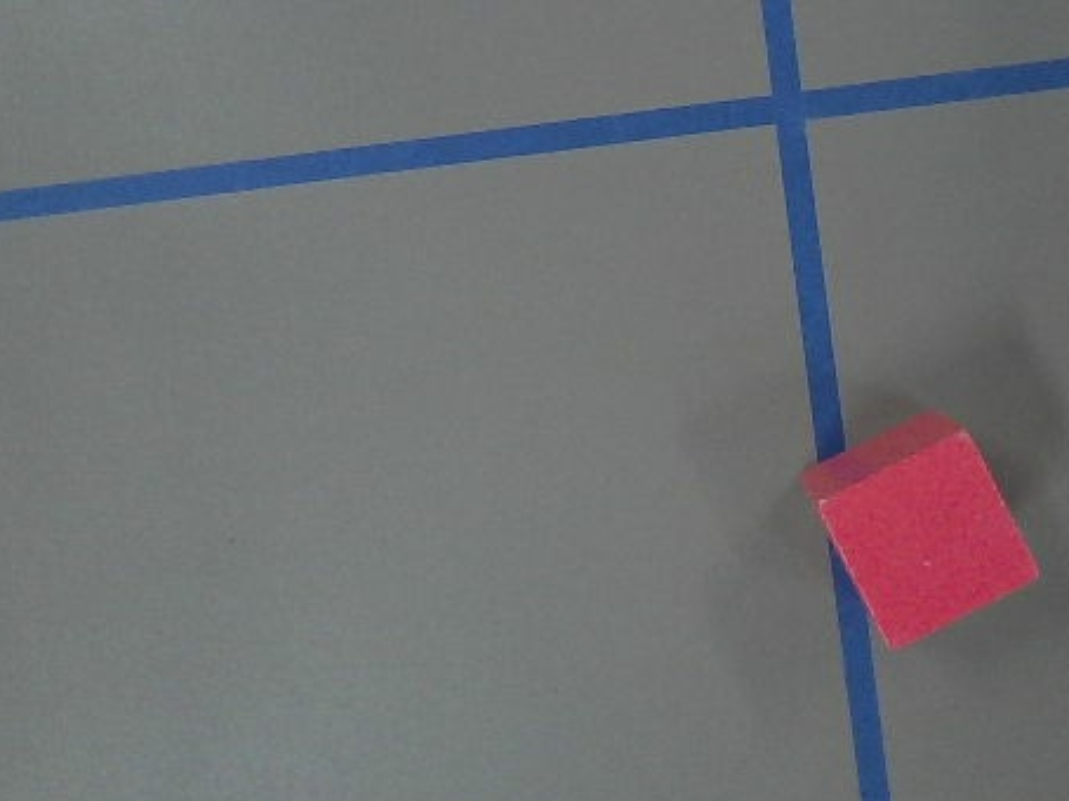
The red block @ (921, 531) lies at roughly 33 centimeters from the camera.
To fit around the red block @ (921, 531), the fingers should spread 5 centimeters.
